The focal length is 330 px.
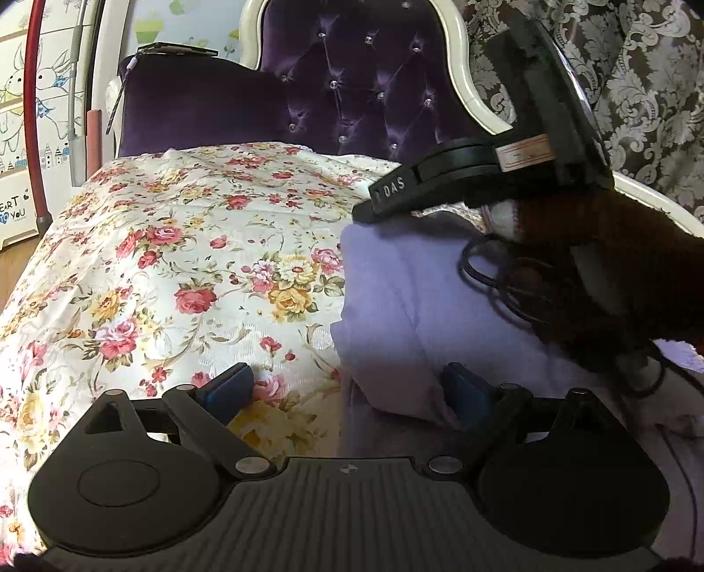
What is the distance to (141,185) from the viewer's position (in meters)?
0.31

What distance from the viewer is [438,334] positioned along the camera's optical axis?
15.2 cm

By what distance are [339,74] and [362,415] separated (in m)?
0.66

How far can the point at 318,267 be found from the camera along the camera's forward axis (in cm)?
20.6

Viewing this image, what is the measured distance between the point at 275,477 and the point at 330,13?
75.7 cm

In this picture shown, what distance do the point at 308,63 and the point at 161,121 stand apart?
0.32 metres

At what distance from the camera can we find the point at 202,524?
0.133ft

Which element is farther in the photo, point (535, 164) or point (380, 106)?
point (380, 106)

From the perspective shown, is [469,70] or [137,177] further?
[469,70]

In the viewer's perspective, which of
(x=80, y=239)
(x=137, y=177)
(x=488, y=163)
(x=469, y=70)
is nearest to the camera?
(x=488, y=163)

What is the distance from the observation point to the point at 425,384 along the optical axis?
0.13 metres

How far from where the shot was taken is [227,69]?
1.576 feet

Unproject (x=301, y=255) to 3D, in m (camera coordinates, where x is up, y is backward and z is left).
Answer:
(0.024, -0.214, 0.031)

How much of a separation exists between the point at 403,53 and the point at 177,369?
67.9 centimetres

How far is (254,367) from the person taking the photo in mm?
148

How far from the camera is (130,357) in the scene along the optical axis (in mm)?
136

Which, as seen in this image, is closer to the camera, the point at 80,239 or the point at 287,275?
the point at 287,275

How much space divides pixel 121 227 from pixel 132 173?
0.19 meters

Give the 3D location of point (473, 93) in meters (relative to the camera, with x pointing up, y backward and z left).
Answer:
(0.402, -0.542, -0.252)

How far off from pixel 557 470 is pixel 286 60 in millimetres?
734

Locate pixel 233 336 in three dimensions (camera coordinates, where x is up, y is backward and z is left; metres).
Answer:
(-0.023, -0.157, 0.058)

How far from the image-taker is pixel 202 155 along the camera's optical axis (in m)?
0.41

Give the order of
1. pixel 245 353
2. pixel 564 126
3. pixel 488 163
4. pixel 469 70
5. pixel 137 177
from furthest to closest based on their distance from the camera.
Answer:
pixel 469 70 → pixel 137 177 → pixel 245 353 → pixel 488 163 → pixel 564 126
